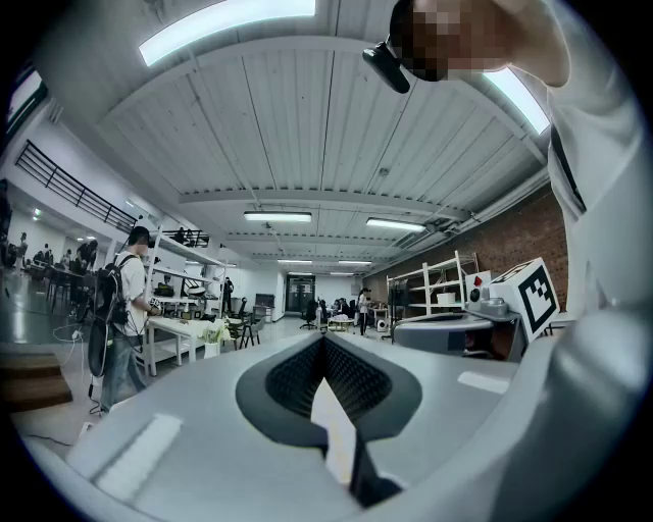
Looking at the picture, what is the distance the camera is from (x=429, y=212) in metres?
2.542

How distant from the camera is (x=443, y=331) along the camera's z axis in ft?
0.363

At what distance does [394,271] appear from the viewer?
16.975 ft

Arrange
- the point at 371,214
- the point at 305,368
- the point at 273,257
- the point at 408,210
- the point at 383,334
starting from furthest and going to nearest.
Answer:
the point at 273,257, the point at 383,334, the point at 371,214, the point at 408,210, the point at 305,368

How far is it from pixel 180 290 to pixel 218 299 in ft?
2.880

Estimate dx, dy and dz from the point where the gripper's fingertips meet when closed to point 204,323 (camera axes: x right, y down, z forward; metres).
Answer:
(-0.544, 0.253, 0.463)

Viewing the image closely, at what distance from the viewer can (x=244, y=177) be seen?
2021mm

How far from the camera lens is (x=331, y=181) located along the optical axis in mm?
2268

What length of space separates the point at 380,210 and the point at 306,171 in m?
1.695

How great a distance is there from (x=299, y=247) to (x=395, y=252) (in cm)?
318.5

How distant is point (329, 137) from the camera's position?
151.7cm

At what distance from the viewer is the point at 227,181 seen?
213.1cm

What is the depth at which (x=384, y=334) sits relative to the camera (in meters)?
4.116

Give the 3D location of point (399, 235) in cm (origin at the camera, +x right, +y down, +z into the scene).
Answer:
(219.9, -62.9, 400.0)

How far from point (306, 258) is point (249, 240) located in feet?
6.376

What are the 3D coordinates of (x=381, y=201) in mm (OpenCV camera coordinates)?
(1047, -980, 2484)

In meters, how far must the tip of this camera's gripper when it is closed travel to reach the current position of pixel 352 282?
5.447

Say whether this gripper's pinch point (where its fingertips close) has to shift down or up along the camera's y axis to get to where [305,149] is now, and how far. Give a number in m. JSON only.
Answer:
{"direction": "up", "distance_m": 1.411}

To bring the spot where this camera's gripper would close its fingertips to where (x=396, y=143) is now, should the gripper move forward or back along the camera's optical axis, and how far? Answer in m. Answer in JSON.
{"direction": "forward", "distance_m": 1.399}

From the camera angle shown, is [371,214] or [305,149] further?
[371,214]

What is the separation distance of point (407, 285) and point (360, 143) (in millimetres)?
3660

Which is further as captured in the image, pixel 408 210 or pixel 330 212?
pixel 330 212

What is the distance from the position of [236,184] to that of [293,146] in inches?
47.92

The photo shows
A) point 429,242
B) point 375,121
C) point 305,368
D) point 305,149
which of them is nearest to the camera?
point 305,368

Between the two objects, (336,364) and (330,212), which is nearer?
(336,364)

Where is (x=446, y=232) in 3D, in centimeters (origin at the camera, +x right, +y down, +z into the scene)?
(297.1, -58.0, 302.0)

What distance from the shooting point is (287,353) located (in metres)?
0.075
